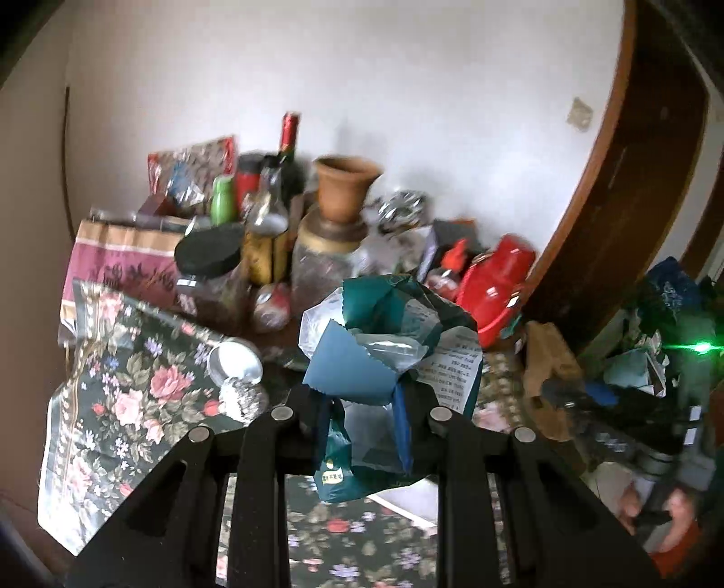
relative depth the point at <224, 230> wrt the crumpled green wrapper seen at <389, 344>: 0.239 meters
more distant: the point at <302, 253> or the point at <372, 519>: the point at <302, 253>
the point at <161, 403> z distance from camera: 0.271 meters
